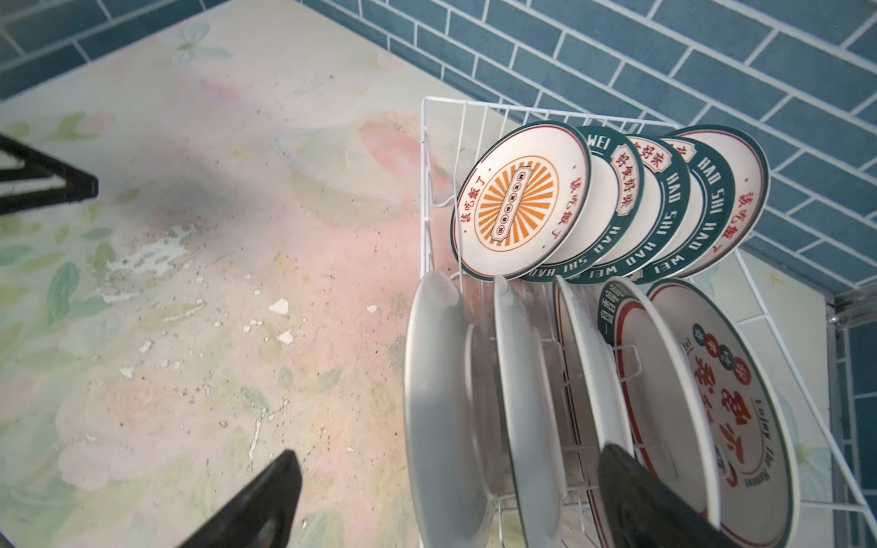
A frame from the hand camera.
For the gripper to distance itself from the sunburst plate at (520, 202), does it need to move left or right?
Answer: left
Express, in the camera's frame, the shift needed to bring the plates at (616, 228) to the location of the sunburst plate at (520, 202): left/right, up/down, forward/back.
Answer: left by 8.3 cm, then up by 3.6 cm, then forward by 4.8 cm
